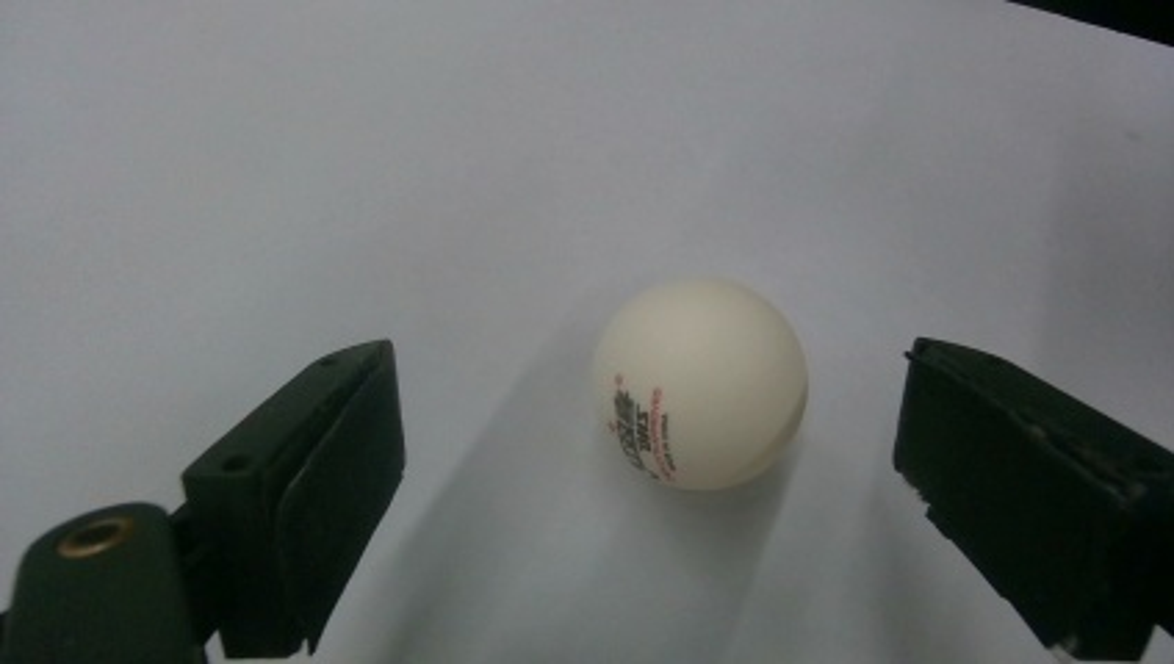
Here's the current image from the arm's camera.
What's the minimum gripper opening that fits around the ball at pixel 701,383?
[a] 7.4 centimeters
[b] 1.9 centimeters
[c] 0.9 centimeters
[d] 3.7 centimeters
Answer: d
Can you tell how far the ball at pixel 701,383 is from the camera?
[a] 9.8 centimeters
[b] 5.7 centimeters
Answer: a
